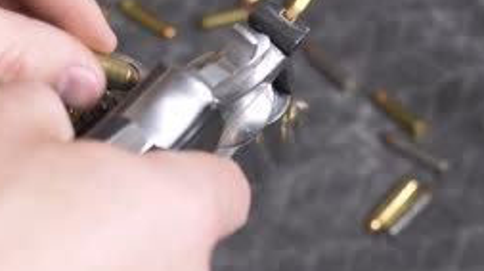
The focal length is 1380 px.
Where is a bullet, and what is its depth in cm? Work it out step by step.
Position in the image: (416, 153)
Endpoints: (383, 134), (446, 170)
Size in the image = √((446 - 383)² + (170 - 134)²) = 73 px
True size ≈ 3.1 cm
Distance = focal length · true size / size in the image = 1380 · 3.1 / 73 = 58.6 cm
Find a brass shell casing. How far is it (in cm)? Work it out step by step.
Position in the image: (395, 205)
Endpoints: (370, 229), (418, 182)
Size in the image = √((418 - 370)² + (229 - 182)²) = 67 px
True size ≈ 2.8 cm
Distance = focal length · true size / size in the image = 1380 · 2.8 / 67 = 57.7 cm
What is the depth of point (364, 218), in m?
0.580
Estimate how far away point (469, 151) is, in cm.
58.6
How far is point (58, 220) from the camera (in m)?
0.352
